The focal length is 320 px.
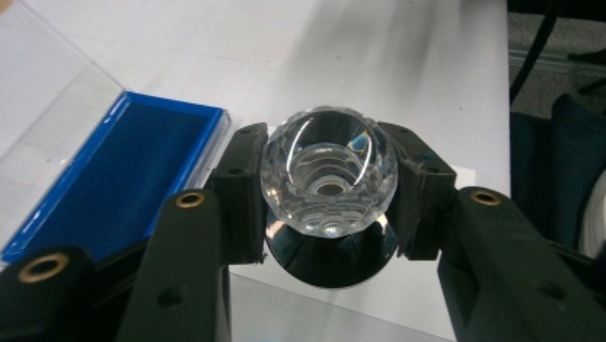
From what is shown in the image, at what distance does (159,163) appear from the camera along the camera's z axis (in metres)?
0.206

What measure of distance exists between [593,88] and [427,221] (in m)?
1.319

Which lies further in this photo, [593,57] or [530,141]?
[593,57]

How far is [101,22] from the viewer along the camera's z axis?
1.035ft

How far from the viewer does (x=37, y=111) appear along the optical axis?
10.24 inches

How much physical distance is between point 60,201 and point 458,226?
22.4cm

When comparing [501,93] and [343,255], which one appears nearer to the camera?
[343,255]

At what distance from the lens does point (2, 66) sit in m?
0.292

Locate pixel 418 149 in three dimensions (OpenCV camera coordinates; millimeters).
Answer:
(33, -6, 90)

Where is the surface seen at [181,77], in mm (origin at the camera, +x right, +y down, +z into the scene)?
(-102, -78, 265)

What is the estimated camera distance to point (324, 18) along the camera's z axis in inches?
11.36

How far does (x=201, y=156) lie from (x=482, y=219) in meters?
0.177

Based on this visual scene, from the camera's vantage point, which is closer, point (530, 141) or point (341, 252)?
point (341, 252)

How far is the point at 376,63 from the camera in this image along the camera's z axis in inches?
10.03

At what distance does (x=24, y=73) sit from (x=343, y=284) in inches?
13.59

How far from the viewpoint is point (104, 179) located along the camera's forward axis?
0.202 meters

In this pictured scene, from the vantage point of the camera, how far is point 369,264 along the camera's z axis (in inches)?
4.09
